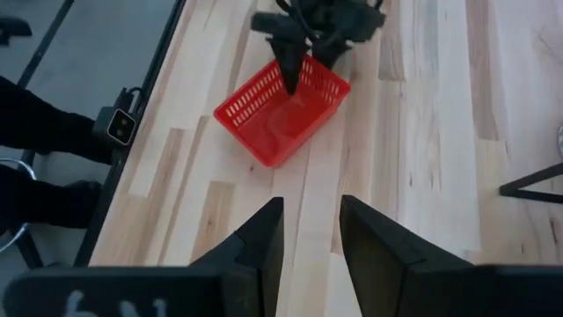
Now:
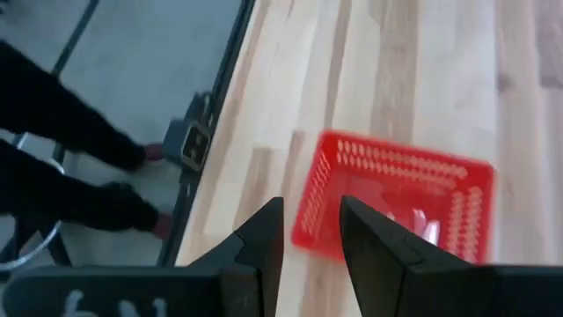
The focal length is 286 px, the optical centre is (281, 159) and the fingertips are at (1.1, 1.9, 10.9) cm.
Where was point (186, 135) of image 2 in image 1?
[112, 116]
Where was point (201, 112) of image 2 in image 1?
[128, 102]
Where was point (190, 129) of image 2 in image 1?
[116, 113]
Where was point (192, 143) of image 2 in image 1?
[118, 124]
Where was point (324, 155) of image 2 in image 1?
[223, 123]
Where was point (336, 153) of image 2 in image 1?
[232, 121]
